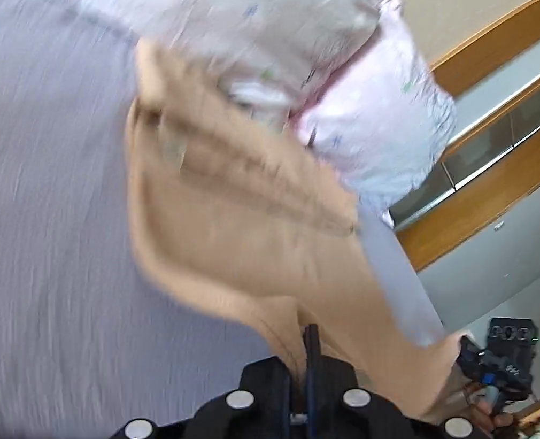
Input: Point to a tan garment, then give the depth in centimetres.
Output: x=241, y=226, 29.1 centimeters
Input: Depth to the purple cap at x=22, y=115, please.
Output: not in view
